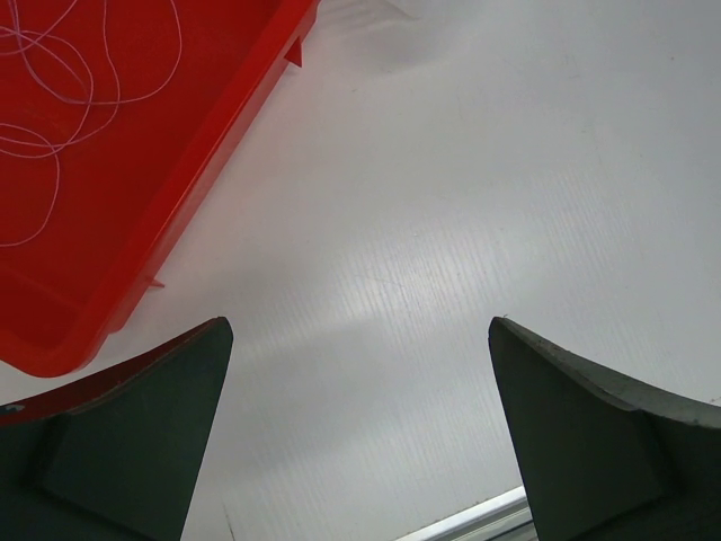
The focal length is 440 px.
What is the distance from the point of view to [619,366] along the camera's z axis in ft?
1.04

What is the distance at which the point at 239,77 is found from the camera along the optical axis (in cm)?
22.9

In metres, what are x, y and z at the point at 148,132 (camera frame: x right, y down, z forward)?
(-0.132, -0.100, 0.293)

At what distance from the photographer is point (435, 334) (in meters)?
0.31

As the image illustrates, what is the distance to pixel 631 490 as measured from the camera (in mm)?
69

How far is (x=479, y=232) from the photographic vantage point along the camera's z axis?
1.033 ft

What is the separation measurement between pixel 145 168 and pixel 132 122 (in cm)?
3.3

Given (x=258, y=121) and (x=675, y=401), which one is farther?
(x=258, y=121)

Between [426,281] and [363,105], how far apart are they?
134 mm

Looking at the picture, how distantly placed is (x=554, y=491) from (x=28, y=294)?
0.30 m

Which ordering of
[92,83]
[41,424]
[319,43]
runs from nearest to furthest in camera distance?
[41,424] < [92,83] < [319,43]

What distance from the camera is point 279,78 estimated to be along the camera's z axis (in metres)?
0.31

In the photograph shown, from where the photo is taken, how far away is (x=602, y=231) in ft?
1.05

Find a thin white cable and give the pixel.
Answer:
(70, 98)

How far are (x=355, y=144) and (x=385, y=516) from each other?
259 mm

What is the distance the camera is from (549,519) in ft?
0.33

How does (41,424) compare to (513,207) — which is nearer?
(41,424)

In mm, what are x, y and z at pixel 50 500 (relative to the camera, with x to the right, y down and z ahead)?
(-44, 33, 67)
